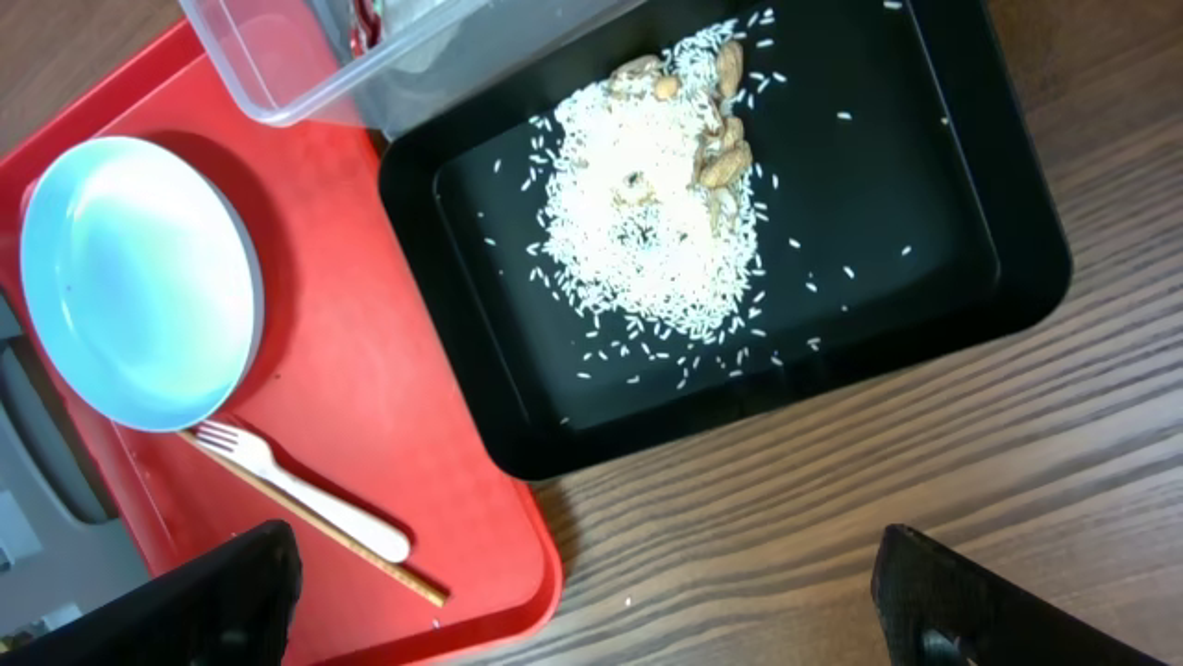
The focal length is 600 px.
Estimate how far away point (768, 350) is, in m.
0.304
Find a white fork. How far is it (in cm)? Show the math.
Location: (228, 441)
Edge pixels: (201, 424), (410, 552)
Size in pixels = √((410 - 201)² + (552 - 424)²) = 245 px
True size ≈ 16.6 cm
Distance = focal length · true size / size in pixels = 600 · 16.6 / 245 = 40.7 cm
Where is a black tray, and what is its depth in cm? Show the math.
Location: (917, 176)
Edge pixels: (425, 296), (1017, 107)
Size in pixels = √((1017 - 425)² + (296 - 107)²) = 621 px
True size ≈ 27.2 cm
Distance = focal length · true size / size in pixels = 600 · 27.2 / 621 = 26.3 cm
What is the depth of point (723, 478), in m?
0.323
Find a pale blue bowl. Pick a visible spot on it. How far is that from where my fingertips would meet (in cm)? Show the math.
Where the fingertips would meet: pixel (584, 552), depth ≈ 9.5 cm
Pale blue bowl: pixel (141, 278), depth ≈ 38.7 cm
Ahead = object depth - fingertip depth = 38.7 - 9.5 = 29.2 cm
Right of the fingertips ≈ -28.9 cm
Down from the fingertips ≈ -7.0 cm
Distance = √(ahead² + right² + down²) = √(29.2² + (-28.9)² + (-7.0)²) = 41.7 cm
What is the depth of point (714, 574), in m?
0.333
